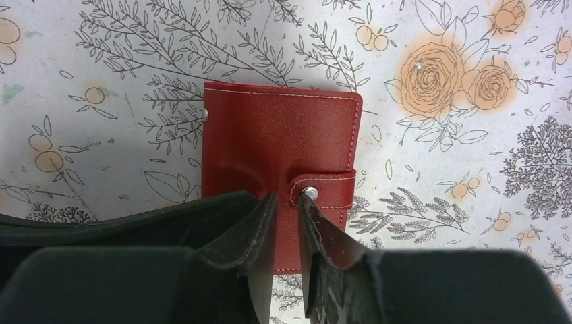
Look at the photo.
Question: The surface at (376, 158) or the surface at (150, 102): which one is nearer the camera?
Answer: The surface at (150, 102) is closer.

Question: What's farther from the viewpoint: the surface at (493, 214) or the surface at (409, 71)?
Answer: Probably the surface at (493, 214).

Question: In this image, which is closer: the surface at (23, 23) or the surface at (521, 81)?
Answer: Closer: the surface at (23, 23)

Question: Please report the distance between the lens and the surface at (403, 187). Use millimeters.
Answer: Roughly 185 millimeters from the viewpoint.

